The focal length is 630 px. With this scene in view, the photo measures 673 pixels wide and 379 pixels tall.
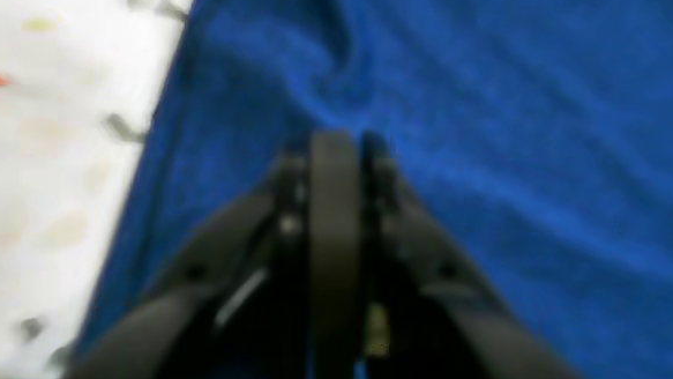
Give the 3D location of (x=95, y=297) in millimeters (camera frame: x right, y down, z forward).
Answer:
(-64, 29, 165)

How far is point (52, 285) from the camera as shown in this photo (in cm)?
16.3

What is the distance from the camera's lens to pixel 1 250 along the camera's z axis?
16.1 cm

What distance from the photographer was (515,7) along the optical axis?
0.21 m

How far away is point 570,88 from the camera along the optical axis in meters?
0.21

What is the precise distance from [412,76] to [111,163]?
0.09 metres

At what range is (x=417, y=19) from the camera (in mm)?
197

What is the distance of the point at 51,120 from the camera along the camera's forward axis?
6.62 inches

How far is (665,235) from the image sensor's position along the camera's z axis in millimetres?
204

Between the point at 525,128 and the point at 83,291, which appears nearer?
the point at 83,291

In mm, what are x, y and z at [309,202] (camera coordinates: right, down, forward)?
(-4, 2, 104)

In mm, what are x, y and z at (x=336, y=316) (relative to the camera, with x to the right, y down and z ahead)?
(0, 20, 98)

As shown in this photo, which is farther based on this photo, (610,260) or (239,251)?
(610,260)

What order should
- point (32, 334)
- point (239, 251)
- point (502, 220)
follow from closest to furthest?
point (239, 251) < point (32, 334) < point (502, 220)

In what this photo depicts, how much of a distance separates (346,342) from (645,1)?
0.589 feet

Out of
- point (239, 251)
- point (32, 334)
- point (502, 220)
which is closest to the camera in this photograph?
point (239, 251)

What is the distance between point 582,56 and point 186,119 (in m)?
0.13

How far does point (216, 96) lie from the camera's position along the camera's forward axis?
0.18 metres

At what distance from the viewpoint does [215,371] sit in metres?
0.08

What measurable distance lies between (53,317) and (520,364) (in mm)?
135

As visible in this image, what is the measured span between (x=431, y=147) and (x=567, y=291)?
0.06 metres

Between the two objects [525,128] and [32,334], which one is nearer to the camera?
[32,334]

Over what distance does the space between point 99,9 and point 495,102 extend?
121mm
